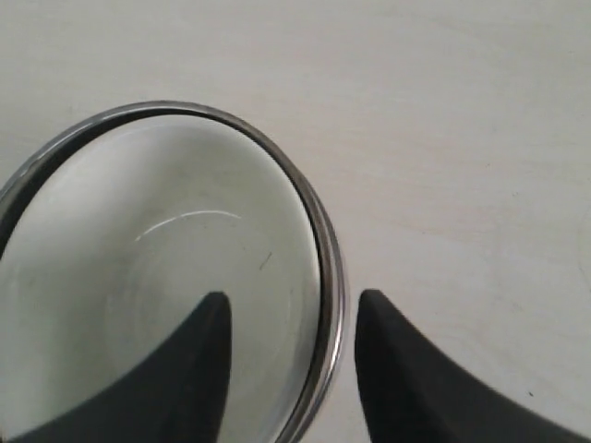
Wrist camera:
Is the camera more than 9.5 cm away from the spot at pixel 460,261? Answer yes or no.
Yes.
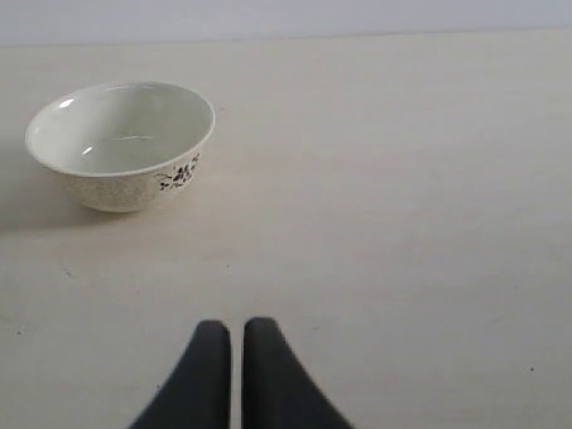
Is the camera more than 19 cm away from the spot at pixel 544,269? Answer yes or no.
Yes.
